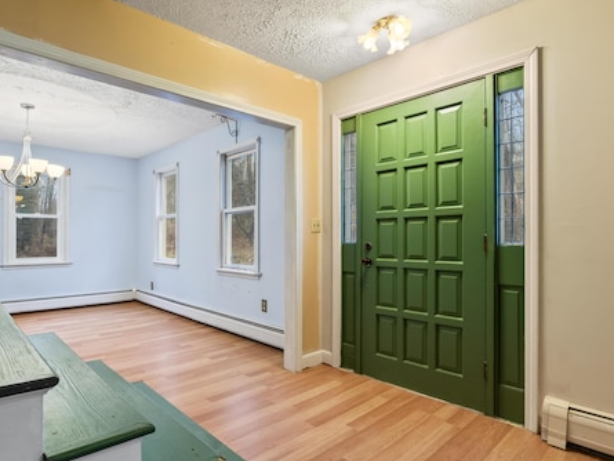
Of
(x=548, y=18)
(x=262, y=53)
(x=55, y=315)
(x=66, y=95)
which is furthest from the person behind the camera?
(x=55, y=315)

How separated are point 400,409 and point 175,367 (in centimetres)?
179

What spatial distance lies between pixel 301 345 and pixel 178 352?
124cm

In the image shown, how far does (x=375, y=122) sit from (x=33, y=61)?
211 centimetres

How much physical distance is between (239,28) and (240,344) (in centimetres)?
276

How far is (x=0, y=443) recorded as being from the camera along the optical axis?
787 millimetres

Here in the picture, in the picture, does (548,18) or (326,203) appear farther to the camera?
(326,203)

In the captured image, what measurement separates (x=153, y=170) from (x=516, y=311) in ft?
16.7

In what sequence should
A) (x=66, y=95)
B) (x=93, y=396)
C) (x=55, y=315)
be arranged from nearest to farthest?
1. (x=93, y=396)
2. (x=66, y=95)
3. (x=55, y=315)

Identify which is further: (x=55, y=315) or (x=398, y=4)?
(x=55, y=315)

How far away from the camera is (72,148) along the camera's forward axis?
5.24m

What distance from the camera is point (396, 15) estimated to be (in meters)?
2.21

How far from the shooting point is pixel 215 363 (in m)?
3.05

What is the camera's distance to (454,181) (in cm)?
237

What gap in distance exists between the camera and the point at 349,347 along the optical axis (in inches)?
116

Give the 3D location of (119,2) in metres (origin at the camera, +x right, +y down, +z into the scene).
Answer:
(-1.05, -1.26, 2.04)

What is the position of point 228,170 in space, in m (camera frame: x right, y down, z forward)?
(-0.94, -0.70, 4.34)

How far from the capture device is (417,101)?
2561 mm

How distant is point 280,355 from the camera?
10.9 ft

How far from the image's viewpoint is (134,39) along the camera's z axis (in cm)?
209

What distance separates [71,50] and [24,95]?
79.9 inches

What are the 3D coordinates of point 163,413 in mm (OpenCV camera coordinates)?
(-604, 768, 1484)

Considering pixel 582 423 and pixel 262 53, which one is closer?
pixel 582 423
